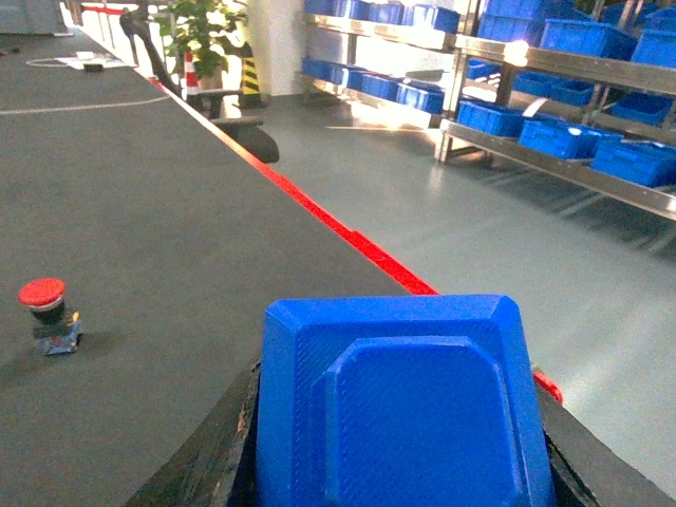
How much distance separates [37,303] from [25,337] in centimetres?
9.0

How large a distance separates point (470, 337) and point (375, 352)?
1.7 centimetres

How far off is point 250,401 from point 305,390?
0.049 ft

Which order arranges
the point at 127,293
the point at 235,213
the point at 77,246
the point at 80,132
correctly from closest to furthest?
the point at 127,293, the point at 77,246, the point at 235,213, the point at 80,132

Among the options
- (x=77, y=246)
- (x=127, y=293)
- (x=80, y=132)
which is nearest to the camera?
(x=127, y=293)

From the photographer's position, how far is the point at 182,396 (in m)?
0.420

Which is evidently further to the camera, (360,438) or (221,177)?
(221,177)

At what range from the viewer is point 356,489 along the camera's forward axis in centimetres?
6.1

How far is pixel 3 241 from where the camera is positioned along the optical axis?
634 mm

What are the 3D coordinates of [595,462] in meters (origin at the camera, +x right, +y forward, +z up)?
(0.038, 0.066, -0.031)

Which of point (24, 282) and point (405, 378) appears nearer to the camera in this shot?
point (405, 378)

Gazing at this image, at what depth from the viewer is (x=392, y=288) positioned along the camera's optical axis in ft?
1.960

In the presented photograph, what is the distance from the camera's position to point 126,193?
0.805 meters

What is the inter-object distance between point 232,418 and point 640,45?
2.776 meters

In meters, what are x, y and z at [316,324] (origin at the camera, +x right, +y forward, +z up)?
(-0.005, 0.067, -0.009)

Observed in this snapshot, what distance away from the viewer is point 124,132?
1.080 m

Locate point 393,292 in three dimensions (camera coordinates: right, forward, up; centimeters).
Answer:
(6.3, 59.3, -3.8)

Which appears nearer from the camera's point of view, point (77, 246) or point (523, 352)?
point (523, 352)

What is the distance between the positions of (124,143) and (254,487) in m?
1.140

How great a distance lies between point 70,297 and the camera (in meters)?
0.531

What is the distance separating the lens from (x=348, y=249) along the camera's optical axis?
680 millimetres

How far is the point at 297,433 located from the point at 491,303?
39 mm

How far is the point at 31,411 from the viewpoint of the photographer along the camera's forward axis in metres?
0.393
